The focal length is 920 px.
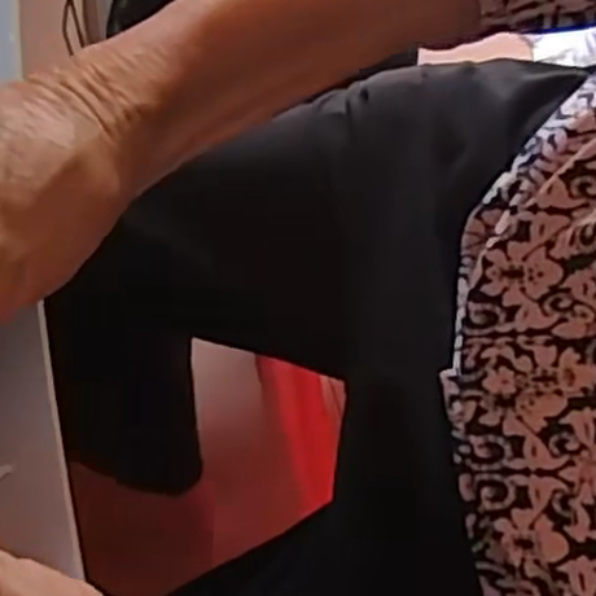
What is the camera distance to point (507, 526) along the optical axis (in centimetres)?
35.0

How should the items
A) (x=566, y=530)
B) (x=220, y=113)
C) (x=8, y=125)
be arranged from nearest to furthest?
(x=8, y=125) < (x=220, y=113) < (x=566, y=530)

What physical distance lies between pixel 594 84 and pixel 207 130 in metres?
0.238

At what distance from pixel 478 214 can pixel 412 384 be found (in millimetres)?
113

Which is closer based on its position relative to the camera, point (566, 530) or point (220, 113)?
point (220, 113)

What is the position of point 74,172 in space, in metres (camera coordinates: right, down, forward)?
(-0.050, -0.028, 0.203)

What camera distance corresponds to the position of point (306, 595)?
49.4 cm

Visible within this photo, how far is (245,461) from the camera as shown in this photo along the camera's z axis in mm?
1016

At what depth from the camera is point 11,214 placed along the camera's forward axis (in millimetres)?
193

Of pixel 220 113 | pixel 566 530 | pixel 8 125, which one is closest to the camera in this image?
pixel 8 125

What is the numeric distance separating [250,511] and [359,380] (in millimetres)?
562

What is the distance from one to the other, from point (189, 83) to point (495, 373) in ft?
0.587

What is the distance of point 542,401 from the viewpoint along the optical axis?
34.6 cm

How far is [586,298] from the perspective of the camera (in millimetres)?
338

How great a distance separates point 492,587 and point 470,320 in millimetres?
104

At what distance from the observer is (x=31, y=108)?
20.6cm

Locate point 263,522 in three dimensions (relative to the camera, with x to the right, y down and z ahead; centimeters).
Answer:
(-3.9, 24.1, 100.9)

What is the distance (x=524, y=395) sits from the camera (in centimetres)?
35.0

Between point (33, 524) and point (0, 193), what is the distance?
0.090 meters

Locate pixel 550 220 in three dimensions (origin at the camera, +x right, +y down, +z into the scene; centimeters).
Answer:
(9.5, -3.0, 36.0)

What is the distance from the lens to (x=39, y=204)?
0.645ft
